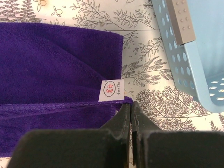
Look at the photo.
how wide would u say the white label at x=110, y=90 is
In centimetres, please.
2.3 cm.
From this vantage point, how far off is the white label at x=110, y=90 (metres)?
0.145 m.
